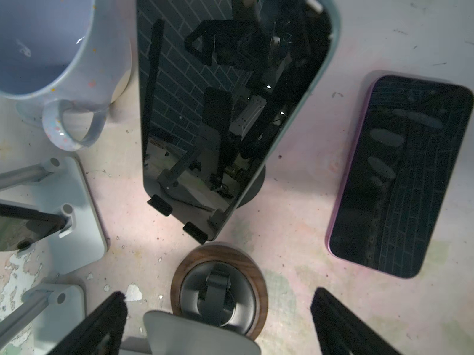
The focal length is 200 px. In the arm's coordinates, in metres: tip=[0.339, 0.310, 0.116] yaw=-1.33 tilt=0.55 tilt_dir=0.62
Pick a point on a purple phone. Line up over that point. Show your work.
Purple phone: at (401, 175)
Going straight down, the gripper lands at: (236, 245)
Gap right in the image ≈ 0.132 m
Gap up in the image ≈ 0.060 m
Image right, in the arm's axes = (cos(yaw), sin(yaw)) = (cos(-1.33), sin(-1.33)) = (0.238, -0.971)
Image up, in the arm's axes = (-sin(yaw), cos(yaw)) = (0.971, 0.238)
Move = gap right × image right + gap up × image up = 0.132 × (0.238, -0.971) + 0.060 × (0.971, 0.238) = (0.090, -0.114) m
New position = tip + move = (0.339, 0.310) + (0.090, -0.114) = (0.429, 0.196) m
Distance to move = √(0.090² + (-0.114)²) = 0.145 m
Lined up already (within 0.02 m)? 0.145 ≥ 0.02, so no
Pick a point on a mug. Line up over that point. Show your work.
Mug: at (108, 67)
Going straight down, the gripper lands at: (236, 245)
Gap right in the image ≈ -0.095 m
Gap up in the image ≈ 0.140 m
Image right, in the arm's axes = (cos(yaw), sin(yaw)) = (cos(-1.33), sin(-1.33)) = (0.238, -0.971)
Image up, in the arm's axes = (-sin(yaw), cos(yaw)) = (0.971, 0.238)
Move = gap right × image right + gap up × image up = -0.095 × (0.238, -0.971) + 0.140 × (0.971, 0.238) = (0.113, 0.126) m
New position = tip + move = (0.339, 0.310) + (0.113, 0.126) = (0.452, 0.436) m
Distance to move = √(0.113² + 0.126²) = 0.169 m
Lined up already (within 0.02 m)? 0.169 ≥ 0.02, so no
